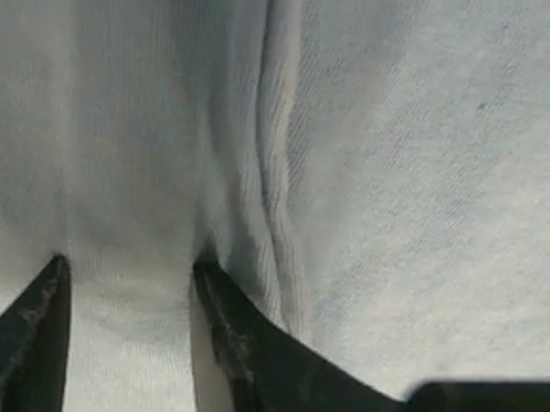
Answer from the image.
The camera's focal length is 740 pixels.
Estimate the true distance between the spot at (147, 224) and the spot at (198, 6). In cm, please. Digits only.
4.6
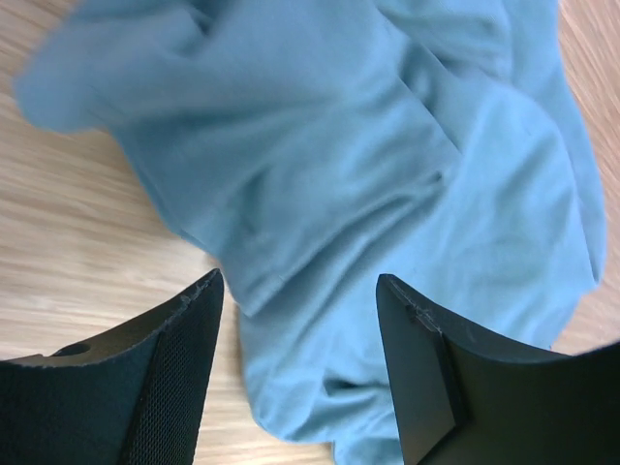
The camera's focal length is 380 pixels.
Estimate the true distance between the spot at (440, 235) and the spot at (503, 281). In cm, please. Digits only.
5.2
